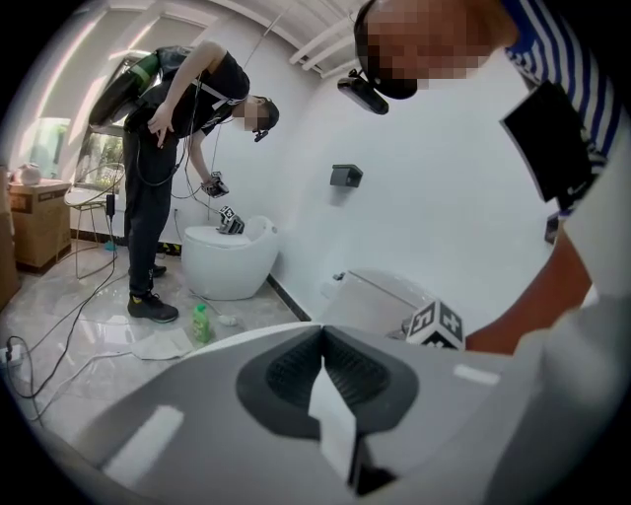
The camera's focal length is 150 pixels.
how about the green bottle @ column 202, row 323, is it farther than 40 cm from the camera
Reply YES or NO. YES.
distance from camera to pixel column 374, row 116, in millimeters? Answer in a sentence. The camera sees pixel column 374, row 116 at a depth of 810 mm.
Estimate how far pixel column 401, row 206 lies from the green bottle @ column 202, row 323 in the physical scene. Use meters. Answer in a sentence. In the real scene, the green bottle @ column 202, row 323 and pixel column 401, row 206 are separated by 1.130 m, point to point.
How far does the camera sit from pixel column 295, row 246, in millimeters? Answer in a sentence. The range from the camera to pixel column 295, row 246 is 1230 mm.
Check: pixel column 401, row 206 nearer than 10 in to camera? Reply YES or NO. NO.
